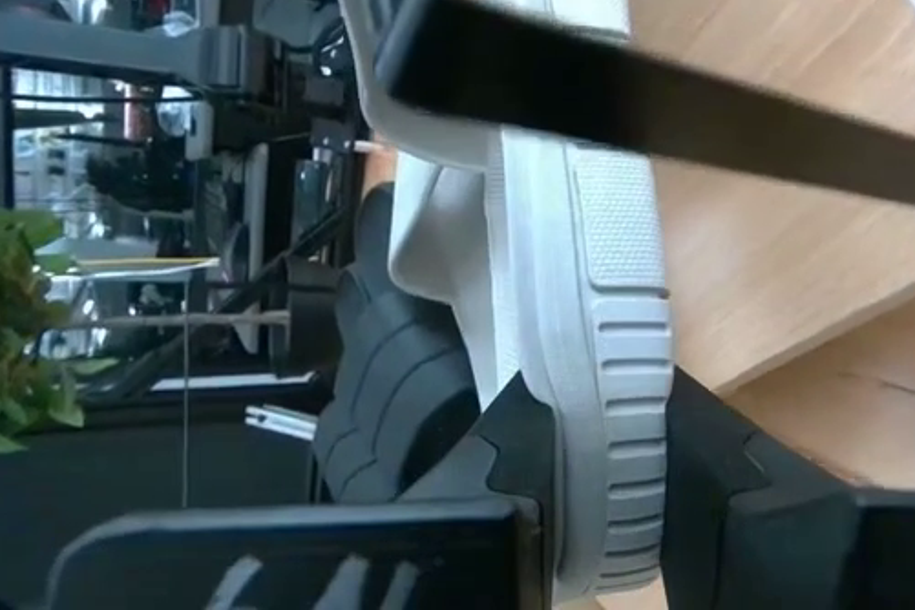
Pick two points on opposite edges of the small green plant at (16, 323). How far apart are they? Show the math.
Real size ≈ 18.5 cm
Endpoints: (16, 210), (16, 450)
Apparent size = 450 − 210 = 240 px
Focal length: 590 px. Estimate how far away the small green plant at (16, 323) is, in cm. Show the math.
Depth = focal length × real size ÷ apparent size = 590 × 18.5 ÷ 240 = 45.5 cm
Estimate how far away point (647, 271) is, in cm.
8.9
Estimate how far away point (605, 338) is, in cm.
8.5
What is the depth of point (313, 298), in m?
0.54
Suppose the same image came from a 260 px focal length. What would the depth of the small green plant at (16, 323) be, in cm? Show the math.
Depth = focal length × real size ÷ apparent size = 260 × 18.5 ÷ 240 = 20.0 cm
